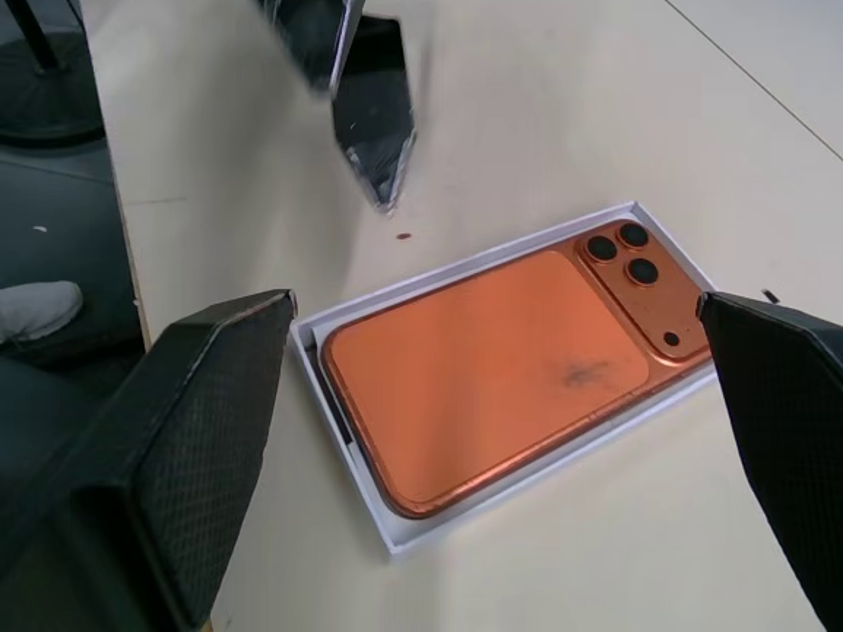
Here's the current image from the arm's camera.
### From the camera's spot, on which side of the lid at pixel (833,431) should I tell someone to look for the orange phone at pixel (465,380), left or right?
Left.

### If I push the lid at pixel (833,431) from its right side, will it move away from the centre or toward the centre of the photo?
Toward the centre.

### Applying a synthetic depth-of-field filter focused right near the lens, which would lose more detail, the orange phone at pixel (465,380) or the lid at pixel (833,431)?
The orange phone.

